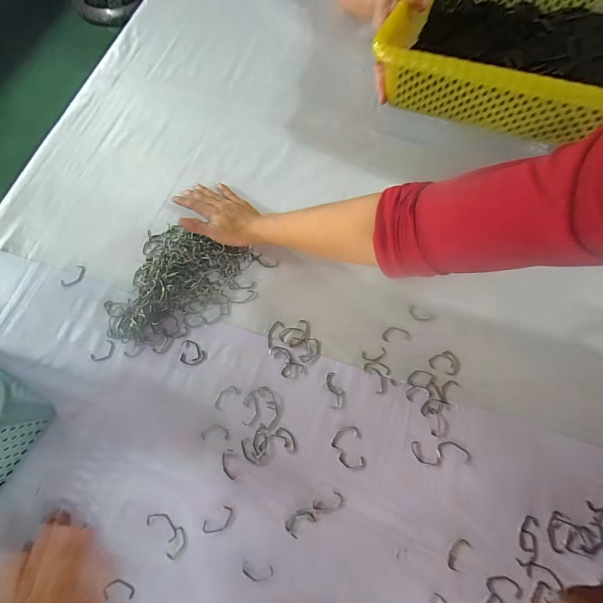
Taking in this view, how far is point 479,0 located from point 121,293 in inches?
27.41

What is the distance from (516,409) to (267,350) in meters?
0.338

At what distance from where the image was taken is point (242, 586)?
0.371 m

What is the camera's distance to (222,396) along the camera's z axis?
436mm

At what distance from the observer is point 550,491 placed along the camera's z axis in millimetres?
388

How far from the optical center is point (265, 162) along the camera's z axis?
553mm

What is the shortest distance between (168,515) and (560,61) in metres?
0.739

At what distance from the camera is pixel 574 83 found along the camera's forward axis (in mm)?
317

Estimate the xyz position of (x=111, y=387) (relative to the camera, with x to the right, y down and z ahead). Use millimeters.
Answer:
(-267, 121, 448)

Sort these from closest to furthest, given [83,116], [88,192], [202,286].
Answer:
[202,286] → [88,192] → [83,116]

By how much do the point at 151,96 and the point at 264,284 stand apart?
1.415ft

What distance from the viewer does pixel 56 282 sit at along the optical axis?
49.6 cm

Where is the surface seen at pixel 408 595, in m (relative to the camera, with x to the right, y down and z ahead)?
(0.122, 0.337, 0.364)

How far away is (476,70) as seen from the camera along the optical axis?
0.350 m

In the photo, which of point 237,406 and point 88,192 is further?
point 88,192

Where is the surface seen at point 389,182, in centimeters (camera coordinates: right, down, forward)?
(14.9, -20.1, 53.7)

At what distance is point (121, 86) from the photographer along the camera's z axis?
0.597 metres

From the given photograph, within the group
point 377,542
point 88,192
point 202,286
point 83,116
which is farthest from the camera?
point 83,116

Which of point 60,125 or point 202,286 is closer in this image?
point 202,286

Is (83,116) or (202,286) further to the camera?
(83,116)

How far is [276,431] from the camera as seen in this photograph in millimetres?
421

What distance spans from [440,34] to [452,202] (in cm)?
39.2

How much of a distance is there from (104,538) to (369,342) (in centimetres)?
41.4
